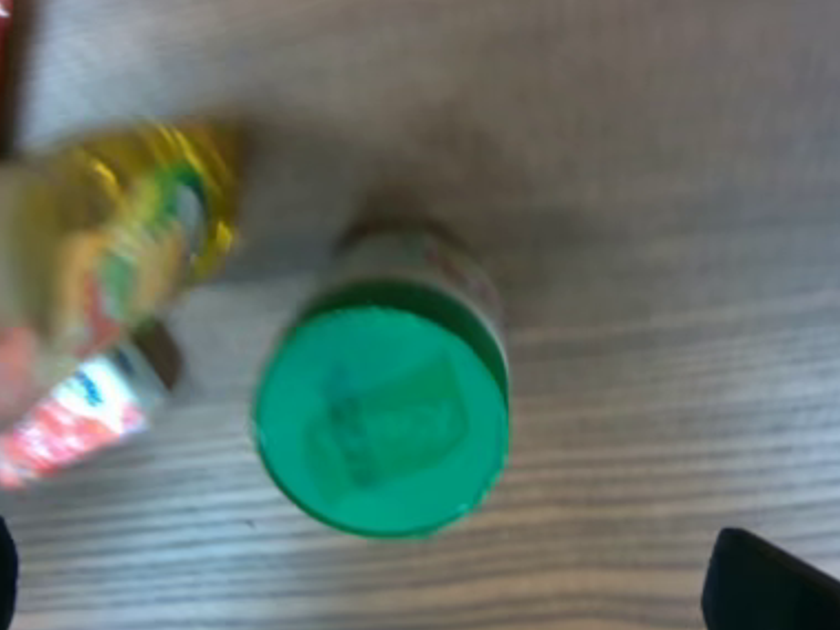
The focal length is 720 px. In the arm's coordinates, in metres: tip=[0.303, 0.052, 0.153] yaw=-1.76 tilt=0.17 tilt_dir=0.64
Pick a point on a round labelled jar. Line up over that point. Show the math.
Round labelled jar: at (383, 387)
Going straight down, the gripper lands at: (403, 342)
Error right in the image ~ -0.005 m
Error up in the image ~ -0.012 m
Image right, in the arm's axes = (cos(yaw), sin(yaw)) = (cos(-1.76), sin(-1.76)) = (-0.188, -0.982)
Image up, in the arm's axes = (-sin(yaw), cos(yaw)) = (0.982, -0.188)
Move = error right * image right + error up * image up = -0.005 * (-0.188, -0.982) + (-0.012) * (0.982, -0.188) = (-0.011, 0.007) m
New position = tip + move = (0.303, 0.052) + (-0.011, 0.007) = (0.292, 0.059) m
Distance to move = sqrt((-0.011)**2 + 0.007**2) = 0.013 m
Lined up before the move (within 0.02 m)? 0.013 < 0.02, so yes
